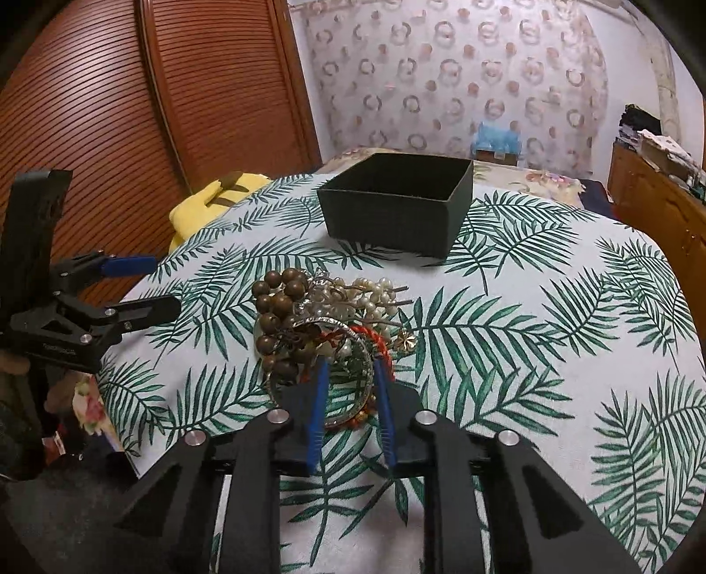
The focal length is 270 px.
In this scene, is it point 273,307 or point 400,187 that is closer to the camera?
point 273,307

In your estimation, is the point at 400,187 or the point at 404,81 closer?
the point at 400,187

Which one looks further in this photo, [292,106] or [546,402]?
[292,106]

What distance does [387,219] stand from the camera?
0.753ft

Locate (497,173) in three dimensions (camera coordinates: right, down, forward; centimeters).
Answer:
(68.8, -58.8, 105.2)

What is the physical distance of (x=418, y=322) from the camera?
18.4 cm

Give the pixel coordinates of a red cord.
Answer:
[375,340]

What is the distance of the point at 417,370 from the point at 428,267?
9.8cm

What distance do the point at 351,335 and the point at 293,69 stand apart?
1499 millimetres

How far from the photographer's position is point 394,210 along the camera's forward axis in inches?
8.60

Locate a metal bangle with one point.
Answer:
[353,353]

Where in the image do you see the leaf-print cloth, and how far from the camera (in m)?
(507, 353), 0.152 m

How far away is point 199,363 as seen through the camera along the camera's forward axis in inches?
7.49

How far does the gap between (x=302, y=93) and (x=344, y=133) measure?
522 millimetres

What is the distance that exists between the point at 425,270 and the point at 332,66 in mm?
2323

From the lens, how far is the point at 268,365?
6.16 inches

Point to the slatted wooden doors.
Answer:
(132, 110)

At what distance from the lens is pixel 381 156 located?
1.023ft

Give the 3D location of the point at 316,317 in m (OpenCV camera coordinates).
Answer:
(-0.019, 0.011, 0.146)

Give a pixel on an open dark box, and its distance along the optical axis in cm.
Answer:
(397, 212), 21.7 cm

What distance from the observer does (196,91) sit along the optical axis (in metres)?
0.648

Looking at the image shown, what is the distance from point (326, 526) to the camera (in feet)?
0.327
